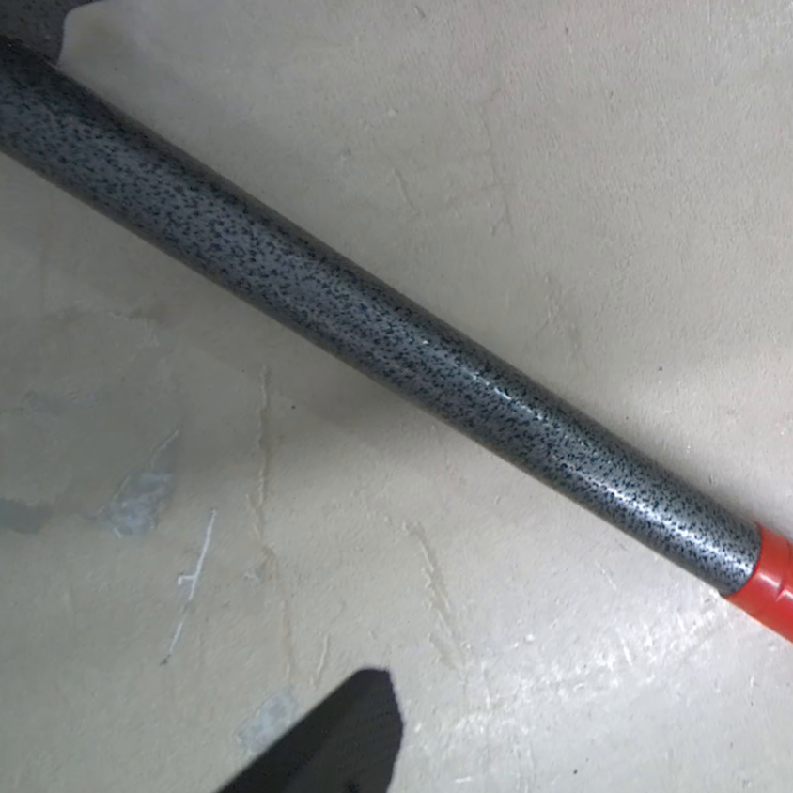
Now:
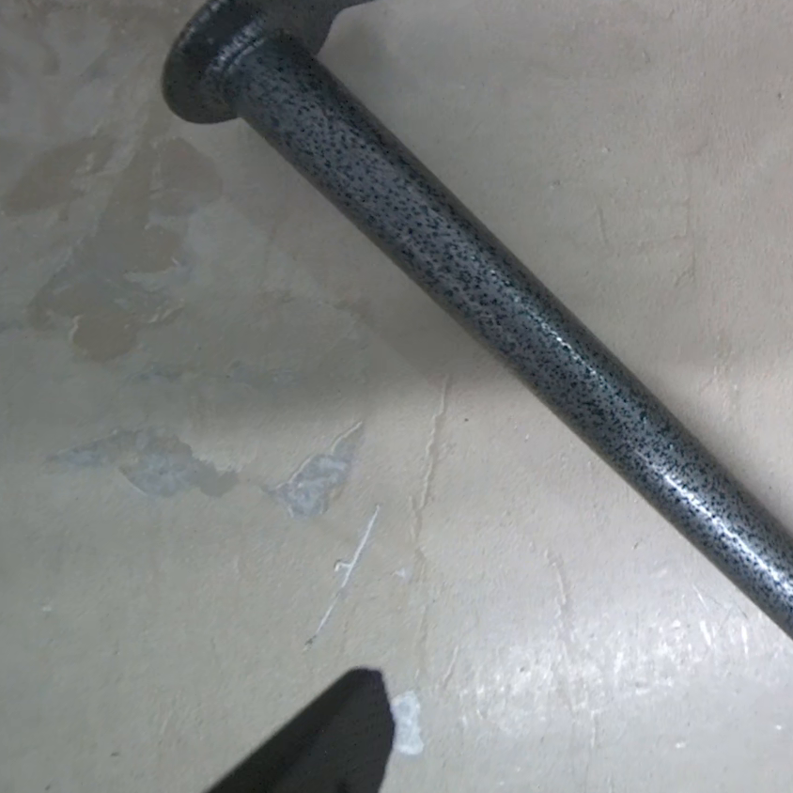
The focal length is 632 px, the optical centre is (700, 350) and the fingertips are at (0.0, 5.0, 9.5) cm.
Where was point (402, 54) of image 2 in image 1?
[155, 48]
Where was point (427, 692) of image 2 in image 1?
[302, 688]
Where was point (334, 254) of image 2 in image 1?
[116, 263]
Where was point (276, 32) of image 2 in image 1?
out of view
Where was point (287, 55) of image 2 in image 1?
out of view
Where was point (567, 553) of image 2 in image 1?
[427, 521]
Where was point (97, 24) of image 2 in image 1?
out of view
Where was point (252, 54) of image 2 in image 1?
out of view
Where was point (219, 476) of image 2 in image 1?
[31, 512]
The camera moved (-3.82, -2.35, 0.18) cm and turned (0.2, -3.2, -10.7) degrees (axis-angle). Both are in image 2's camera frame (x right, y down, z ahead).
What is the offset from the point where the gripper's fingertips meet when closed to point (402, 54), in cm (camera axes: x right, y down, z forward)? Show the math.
Same point in image 1: (155, 48)
Lens distortion: small
Corrected for the turn = (155, 48) rotated by (-0.2, 3.2, 10.7) degrees = (276, -25)
Parallax in x = 276 − 402 = -126 px
Pixels from centre = 276 − 700 = -424 px
Depth = (focal length × move right − pixels from centre × move ahead) ÷ parallax = (632 × (-3.82) − (-424) × 0.18) ÷ (-126) = (-2414.24 − (-76.32)) ÷ (-126) = -2337.92 ÷ (-126) = 18.6 cm
Right of the camera ≈ -8.7 cm
Down from the camera ≈ -8.1 cm
From the fingertips = (right, down, depth) − fingertips = (-8.7, -8.1, 18.6) − (0.0, 5.0, 9.5) = (-8.7, -13.1, 9.1) cm
Between the fingers? no
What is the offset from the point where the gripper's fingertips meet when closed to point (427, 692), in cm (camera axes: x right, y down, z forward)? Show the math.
Same point in image 1: (302, 688)
Lens distortion: small
Corrected for the turn = (302, 688) rotated by (-0.2, 3.2, 10.7) degrees = (296, 605)
Parallax in x = 296 − 427 = -131 px
Pixels from centre = 296 − 700 = -404 px
Depth = (focal length × move right − pixels from centre × move ahead) ÷ parallax = (632 × (-3.82) − (-404) × 0.18) ÷ (-131) = (-2414.24 − (-72.72)) ÷ (-131) = -2341.52 ÷ (-131) = 17.9 cm
Right of the camera ≈ -7.7 cm
Down from the camera ≈ 9.1 cm
From the fingertips = (right, down, depth) − fingertips = (-7.7, 9.1, 17.9) − (0.0, 5.0, 9.5) = (-7.7, 4.1, 8.4) cm
Between the fingers? no
